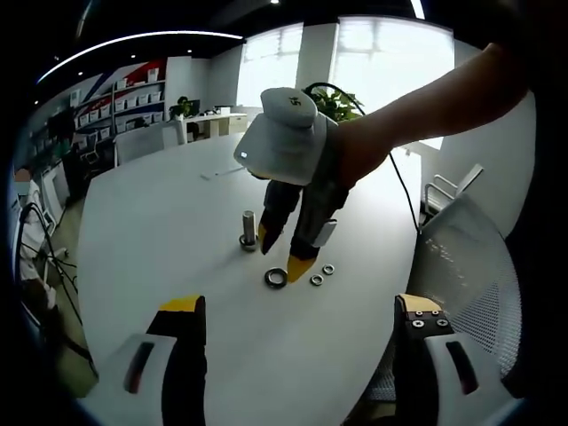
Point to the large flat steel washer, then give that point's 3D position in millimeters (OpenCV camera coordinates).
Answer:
(276, 278), at (-25, 88, 264)

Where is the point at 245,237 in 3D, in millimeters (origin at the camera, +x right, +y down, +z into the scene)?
(-77, 32, 295)

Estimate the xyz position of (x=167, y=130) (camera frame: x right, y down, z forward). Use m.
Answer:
(-0.743, -0.511, 0.839)

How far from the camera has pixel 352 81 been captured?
207.6 centimetres

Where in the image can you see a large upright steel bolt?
(249, 229)

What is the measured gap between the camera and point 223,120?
2.919m

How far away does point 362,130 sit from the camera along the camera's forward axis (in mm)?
164

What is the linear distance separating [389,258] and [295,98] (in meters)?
0.317

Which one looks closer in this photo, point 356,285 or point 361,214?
point 356,285

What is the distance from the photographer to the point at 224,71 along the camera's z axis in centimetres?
326.7

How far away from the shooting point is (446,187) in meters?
1.656

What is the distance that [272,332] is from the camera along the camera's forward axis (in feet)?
0.633

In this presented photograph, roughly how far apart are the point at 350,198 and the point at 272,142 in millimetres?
420

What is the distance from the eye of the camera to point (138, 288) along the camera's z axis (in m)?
0.197

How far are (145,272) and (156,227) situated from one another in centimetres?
12.2

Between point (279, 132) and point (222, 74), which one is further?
point (222, 74)

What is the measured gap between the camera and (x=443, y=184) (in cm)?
166.6

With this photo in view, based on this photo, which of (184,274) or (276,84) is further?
(276,84)

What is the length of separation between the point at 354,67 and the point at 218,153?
2.515 metres
